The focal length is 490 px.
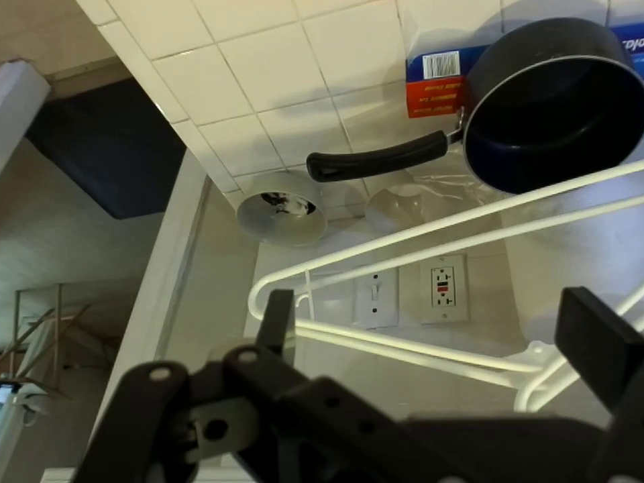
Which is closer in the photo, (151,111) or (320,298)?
(320,298)

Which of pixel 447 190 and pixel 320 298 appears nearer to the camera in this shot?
pixel 447 190

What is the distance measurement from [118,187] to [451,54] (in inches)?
77.60

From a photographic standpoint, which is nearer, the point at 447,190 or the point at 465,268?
the point at 447,190

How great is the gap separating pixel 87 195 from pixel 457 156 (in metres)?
1.996

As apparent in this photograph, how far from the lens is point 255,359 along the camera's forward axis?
11.4 cm

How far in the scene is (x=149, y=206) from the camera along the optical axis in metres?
2.327

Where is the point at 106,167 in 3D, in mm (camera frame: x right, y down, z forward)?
(-919, -316, 2134)

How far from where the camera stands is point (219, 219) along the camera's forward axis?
987 mm

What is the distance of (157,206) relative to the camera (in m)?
2.320

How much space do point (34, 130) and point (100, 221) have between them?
1.628 feet

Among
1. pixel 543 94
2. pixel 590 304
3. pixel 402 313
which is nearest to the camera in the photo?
pixel 590 304

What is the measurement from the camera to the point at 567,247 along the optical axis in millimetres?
563

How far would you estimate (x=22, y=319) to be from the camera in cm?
313.0

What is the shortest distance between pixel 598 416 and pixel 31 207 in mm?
2413

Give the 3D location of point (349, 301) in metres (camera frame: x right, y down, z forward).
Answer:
(0.043, 0.095, 0.771)

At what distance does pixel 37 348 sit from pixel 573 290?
10.215 ft

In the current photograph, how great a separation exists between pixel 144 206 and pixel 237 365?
2369mm

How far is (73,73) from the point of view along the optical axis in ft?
6.135

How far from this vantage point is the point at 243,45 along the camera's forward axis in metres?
0.619

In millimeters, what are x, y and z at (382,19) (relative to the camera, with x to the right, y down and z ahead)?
(71, -259, 574)

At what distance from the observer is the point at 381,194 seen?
76.4cm

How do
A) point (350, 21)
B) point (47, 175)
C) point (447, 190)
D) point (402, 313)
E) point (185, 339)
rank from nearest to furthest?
point (350, 21), point (447, 190), point (402, 313), point (185, 339), point (47, 175)
